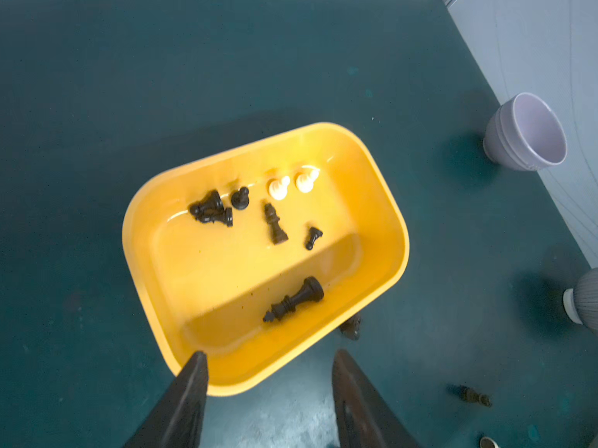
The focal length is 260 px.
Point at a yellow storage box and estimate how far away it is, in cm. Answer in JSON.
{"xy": [222, 270], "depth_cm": 25.6}
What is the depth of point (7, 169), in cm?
22.5
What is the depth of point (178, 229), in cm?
25.3
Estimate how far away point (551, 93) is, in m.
0.451
